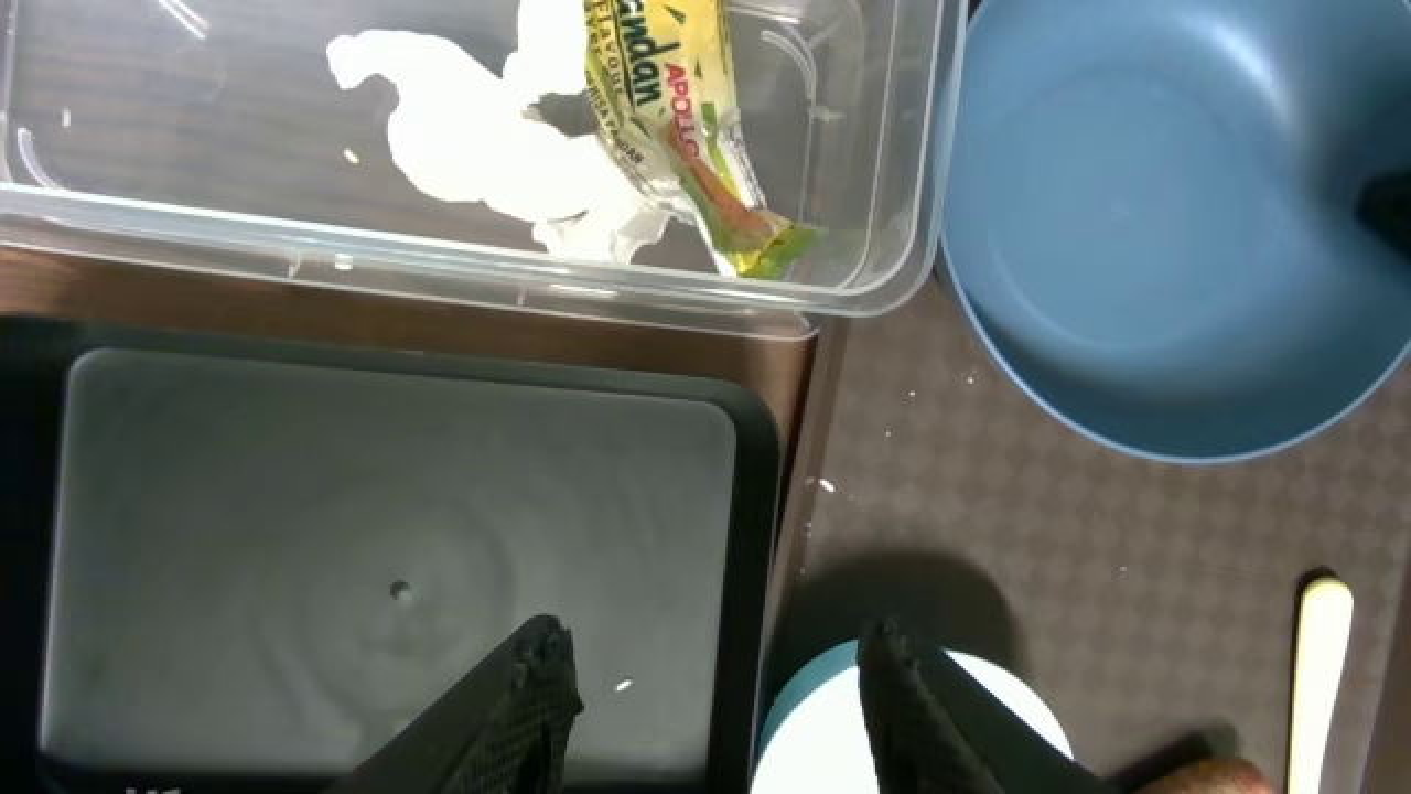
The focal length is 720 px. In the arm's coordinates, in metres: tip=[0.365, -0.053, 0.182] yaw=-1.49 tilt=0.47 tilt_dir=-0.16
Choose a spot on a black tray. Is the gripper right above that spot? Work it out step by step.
Black tray: pixel (40, 342)
Going straight down, the gripper lands at: (650, 481)
Gap right in the picture ~ -0.208 m
Gap up in the picture ~ 0.049 m
Picture right, in the arm's axes = (cos(yaw), sin(yaw)) = (cos(-1.49), sin(-1.49)) = (0.081, -0.997)
Picture up, in the arm's axes = (-sin(yaw), cos(yaw)) = (0.997, 0.081)
Move = gap right * picture right + gap up * picture up = -0.208 * (0.081, -0.997) + 0.049 * (0.997, 0.081) = (0.032, 0.211) m
New position = tip + move = (0.365, -0.053) + (0.032, 0.211) = (0.397, 0.158) m
Length of the move = sqrt(0.032**2 + 0.211**2) = 0.213 m
Lined up (within 0.02 m)? 0.213 >= 0.02, so no
